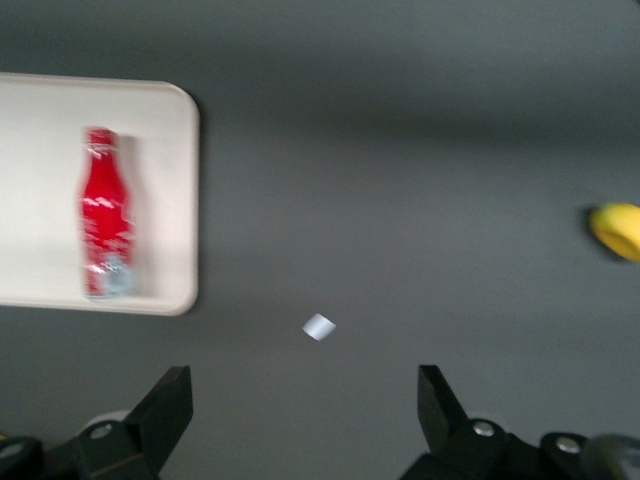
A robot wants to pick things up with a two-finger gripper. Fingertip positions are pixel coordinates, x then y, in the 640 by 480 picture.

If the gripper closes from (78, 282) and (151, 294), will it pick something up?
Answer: No

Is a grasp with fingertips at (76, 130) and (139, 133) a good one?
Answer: No

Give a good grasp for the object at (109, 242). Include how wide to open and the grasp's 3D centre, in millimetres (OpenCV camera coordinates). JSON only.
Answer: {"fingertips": [[76, 222], [151, 229]], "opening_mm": 89, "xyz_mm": [-247, -17, 449]}

